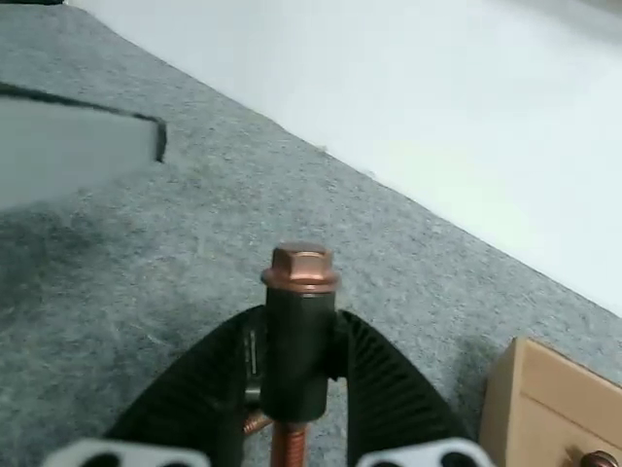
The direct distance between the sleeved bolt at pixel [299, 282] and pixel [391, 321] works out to 22.0 centimetres.
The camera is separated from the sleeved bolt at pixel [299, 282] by 10.6 centimetres.
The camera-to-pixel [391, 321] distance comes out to 31.3 centimetres.
